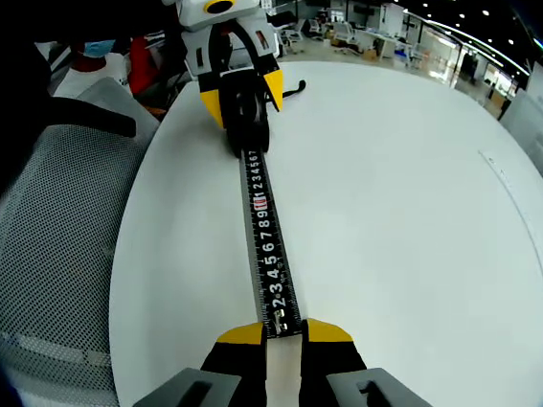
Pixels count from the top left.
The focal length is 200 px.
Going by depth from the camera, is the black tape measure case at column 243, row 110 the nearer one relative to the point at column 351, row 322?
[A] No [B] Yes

[A] No

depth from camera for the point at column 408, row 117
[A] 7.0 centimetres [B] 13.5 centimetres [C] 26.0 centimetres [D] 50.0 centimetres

[C] 26.0 centimetres

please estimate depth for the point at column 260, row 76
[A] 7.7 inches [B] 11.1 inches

[A] 7.7 inches

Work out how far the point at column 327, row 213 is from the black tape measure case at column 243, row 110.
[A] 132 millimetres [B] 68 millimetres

[A] 132 millimetres

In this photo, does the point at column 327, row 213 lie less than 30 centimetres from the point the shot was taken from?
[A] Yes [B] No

[A] Yes

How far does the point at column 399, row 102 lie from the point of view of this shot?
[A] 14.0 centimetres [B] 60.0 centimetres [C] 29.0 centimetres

[C] 29.0 centimetres

